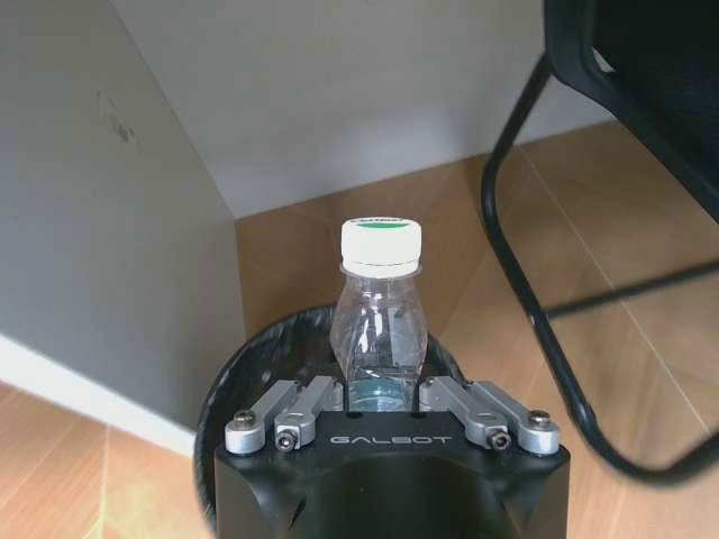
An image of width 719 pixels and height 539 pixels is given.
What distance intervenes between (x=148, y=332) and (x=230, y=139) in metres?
0.42

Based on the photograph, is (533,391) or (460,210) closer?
(533,391)

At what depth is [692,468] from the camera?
0.41m

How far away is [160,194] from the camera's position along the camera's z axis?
1.678 feet

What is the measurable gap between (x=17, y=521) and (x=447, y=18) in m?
0.90

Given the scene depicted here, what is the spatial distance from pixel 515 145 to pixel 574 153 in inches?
4.33

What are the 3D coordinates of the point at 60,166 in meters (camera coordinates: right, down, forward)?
(-0.223, -0.080, 0.329)

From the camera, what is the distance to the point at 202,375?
49.0cm

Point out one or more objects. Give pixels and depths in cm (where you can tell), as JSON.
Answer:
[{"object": "black bin", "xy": [242, 393]}, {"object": "clear plastic bottle", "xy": [381, 309]}, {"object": "wooden floor", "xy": [506, 292], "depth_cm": 70.5}]

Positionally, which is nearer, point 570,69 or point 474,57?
point 570,69

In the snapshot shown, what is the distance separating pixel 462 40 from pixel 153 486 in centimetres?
77.5

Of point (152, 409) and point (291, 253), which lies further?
point (291, 253)

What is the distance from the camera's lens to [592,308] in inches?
26.14

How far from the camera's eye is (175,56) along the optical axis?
586mm

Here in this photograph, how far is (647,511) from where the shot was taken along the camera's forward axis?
0.51 m

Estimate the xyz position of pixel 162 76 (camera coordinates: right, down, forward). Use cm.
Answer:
(-26.8, -27.3, 60.6)

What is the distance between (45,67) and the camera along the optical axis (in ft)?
1.13

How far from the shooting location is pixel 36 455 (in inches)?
24.51
